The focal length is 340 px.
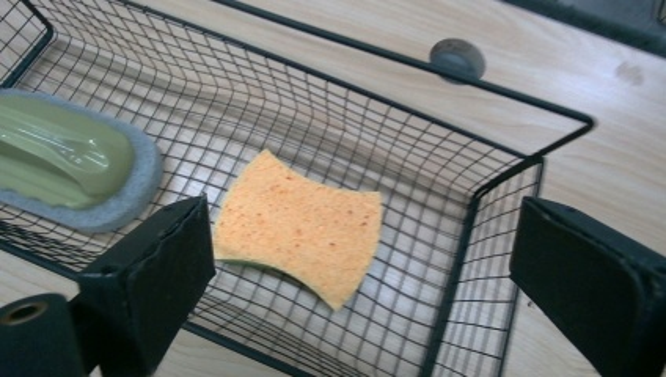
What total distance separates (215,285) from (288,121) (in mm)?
130

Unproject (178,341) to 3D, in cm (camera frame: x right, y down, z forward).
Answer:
(-9.7, 9.7, 21.4)

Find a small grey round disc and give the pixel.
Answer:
(457, 55)

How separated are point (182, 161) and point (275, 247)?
0.344ft

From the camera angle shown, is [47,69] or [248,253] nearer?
[248,253]

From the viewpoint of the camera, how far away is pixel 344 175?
255 millimetres

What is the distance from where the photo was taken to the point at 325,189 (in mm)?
221

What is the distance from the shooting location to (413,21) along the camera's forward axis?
308mm

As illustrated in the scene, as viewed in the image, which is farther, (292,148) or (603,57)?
(603,57)

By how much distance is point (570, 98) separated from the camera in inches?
11.35

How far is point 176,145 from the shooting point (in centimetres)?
25.7

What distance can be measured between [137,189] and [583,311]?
0.237 meters

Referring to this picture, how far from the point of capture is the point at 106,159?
8.25 inches

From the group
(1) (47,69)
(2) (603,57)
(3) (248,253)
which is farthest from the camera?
(2) (603,57)

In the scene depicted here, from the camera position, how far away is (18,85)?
0.864 feet

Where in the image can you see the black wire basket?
(503, 168)

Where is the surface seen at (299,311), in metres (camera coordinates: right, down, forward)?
(-0.022, 0.081, 0.223)

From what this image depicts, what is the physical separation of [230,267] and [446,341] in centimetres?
15.1

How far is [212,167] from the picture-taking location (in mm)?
252
